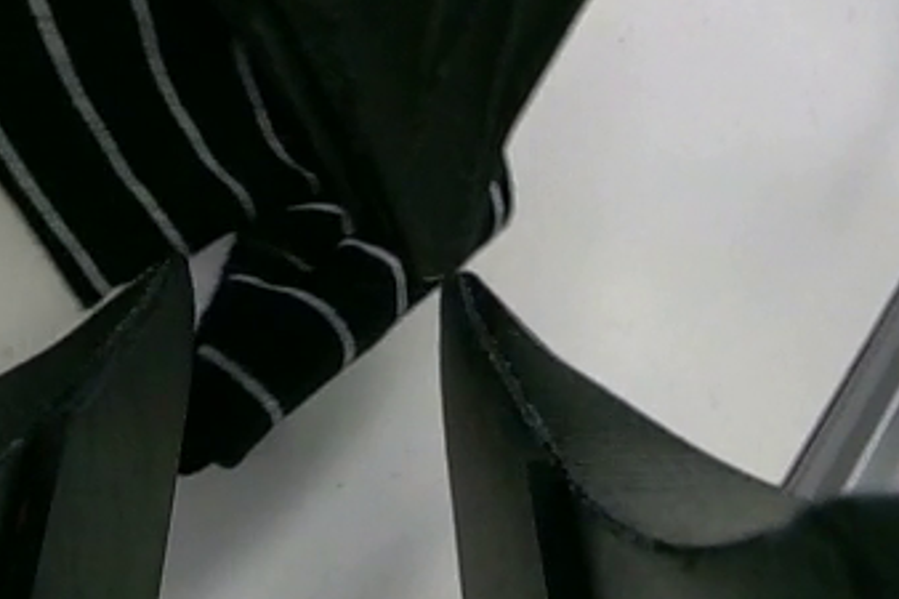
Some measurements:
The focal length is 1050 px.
Operator: Find the left/right offset of the sock at pixel x=121, y=147 relative to the tips of the gripper. [cm]
Robot: left: 4.1
Operator: Compute the depth of the sock at pixel x=121, y=147 in camera coordinates. [cm] Leave out the unit.
Robot: 20.5
